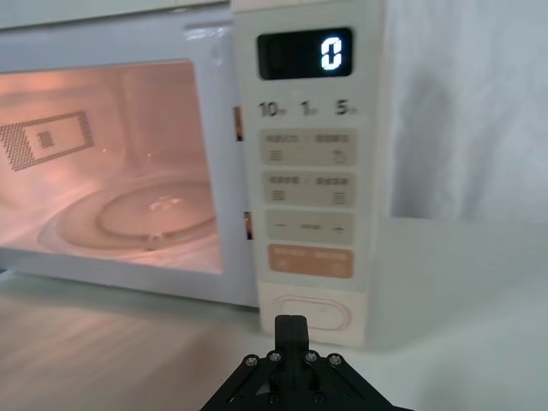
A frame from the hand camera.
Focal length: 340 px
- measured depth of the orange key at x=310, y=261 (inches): 9.1
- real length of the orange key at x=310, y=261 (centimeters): 5.8
